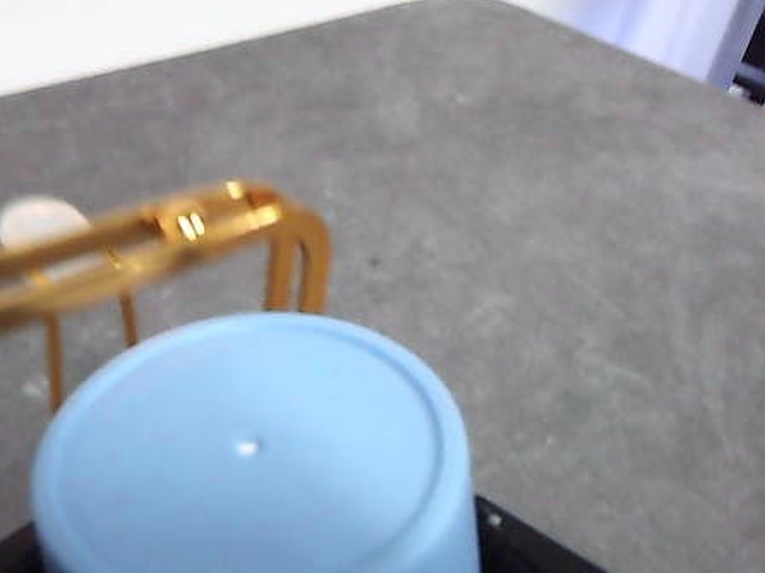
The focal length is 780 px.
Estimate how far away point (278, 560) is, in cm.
8.5
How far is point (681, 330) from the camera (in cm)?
41.4
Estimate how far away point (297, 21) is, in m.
0.66
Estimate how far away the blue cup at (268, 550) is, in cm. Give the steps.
Real span: about 5.2 cm
Edge pixels: (45, 564), (475, 538)
Span in the image = sqrt((475 - 45)^2 + (564 - 538)^2) = 431 px
Depth = focal length * real span / span in the image = 780 * 5.2 / 431 = 9.4 cm
